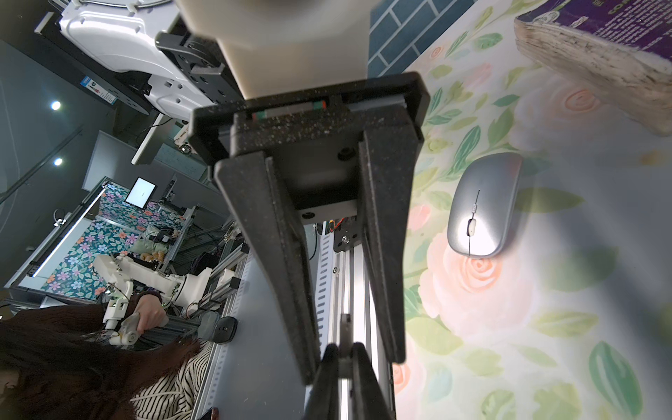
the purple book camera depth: 213 mm
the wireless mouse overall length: 109 mm
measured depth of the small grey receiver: 96 mm
